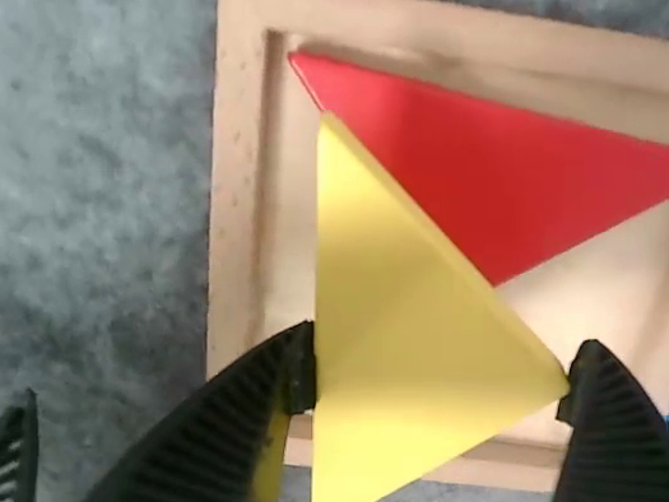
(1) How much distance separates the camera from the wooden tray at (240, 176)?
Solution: 144 mm
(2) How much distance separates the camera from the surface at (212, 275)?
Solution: 152 mm
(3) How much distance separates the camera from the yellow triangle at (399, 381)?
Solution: 114 mm
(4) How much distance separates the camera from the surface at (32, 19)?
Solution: 136 mm
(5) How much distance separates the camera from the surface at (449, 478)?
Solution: 164 mm
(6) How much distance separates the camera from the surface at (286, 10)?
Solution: 124 mm
